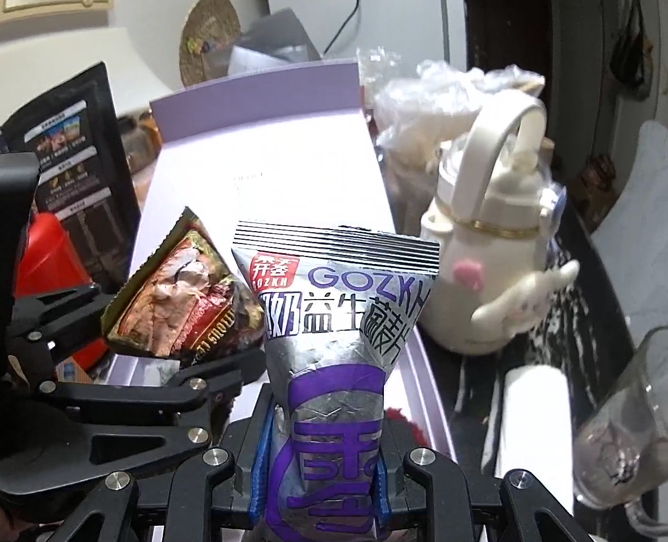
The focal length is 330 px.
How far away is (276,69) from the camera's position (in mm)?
288

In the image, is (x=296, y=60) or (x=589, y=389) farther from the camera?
(x=296, y=60)

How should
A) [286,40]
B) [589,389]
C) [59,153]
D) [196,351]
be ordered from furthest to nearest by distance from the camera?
[286,40] → [59,153] → [589,389] → [196,351]

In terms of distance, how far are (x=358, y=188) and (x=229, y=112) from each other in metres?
0.166

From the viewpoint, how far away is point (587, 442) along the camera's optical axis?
5.60 inches

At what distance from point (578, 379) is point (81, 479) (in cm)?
32.6

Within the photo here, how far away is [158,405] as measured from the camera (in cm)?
10.0

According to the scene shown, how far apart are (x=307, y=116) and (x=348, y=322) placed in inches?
11.61

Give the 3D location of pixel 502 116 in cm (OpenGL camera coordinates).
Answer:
(8.8, 8.2, -14.4)

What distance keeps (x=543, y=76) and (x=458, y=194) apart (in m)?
3.643

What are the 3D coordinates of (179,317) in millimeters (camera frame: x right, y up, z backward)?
(-69, -20, -137)

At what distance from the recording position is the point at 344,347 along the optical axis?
7.7cm

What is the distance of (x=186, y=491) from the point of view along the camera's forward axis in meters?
0.056

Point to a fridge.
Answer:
(400,8)

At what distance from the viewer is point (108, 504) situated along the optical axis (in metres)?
0.046

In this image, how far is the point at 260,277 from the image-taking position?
8.9cm

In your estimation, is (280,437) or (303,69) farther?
(303,69)

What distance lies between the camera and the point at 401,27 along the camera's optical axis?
649 mm
